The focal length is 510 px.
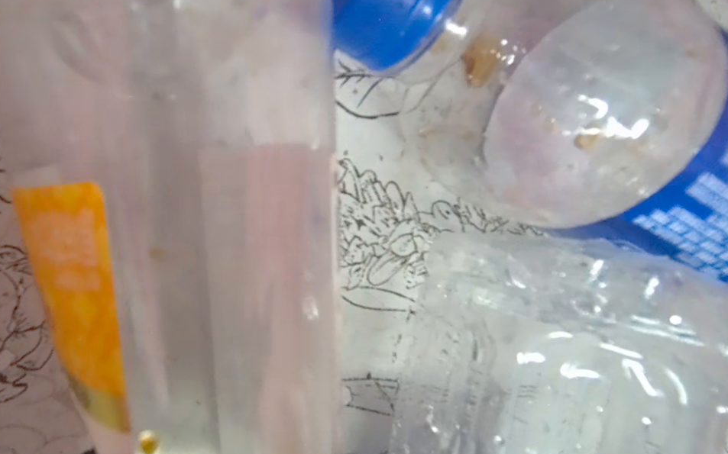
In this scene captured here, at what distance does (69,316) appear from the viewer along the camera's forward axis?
0.225ft

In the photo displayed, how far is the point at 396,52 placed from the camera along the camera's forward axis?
0.356 ft

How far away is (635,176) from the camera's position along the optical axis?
124 millimetres

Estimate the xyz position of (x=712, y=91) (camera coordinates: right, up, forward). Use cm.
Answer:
(6.5, 2.6, 12.3)

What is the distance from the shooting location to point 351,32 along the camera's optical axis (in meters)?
0.106

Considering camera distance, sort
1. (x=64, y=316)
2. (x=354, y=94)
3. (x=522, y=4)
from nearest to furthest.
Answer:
(x=64, y=316) < (x=522, y=4) < (x=354, y=94)

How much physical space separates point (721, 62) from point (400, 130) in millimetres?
66

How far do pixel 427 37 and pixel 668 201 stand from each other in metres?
0.059

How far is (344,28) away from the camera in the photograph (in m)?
0.105

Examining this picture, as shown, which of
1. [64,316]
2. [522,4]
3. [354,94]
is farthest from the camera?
[354,94]

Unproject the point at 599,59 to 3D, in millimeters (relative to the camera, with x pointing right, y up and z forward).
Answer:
(45, 32, 119)

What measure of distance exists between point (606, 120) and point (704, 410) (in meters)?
0.059

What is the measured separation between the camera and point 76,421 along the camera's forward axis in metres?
0.109

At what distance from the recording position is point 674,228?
5.11 inches

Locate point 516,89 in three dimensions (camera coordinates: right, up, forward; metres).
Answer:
(0.029, 0.027, 0.116)

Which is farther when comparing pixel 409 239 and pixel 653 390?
pixel 409 239

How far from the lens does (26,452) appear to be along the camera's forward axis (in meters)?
0.104

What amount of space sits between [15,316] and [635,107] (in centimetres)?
13.7

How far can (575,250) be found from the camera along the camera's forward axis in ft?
0.444

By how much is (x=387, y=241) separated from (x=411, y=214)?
11mm

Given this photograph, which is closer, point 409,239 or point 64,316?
point 64,316

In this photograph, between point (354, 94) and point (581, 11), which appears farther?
point (354, 94)
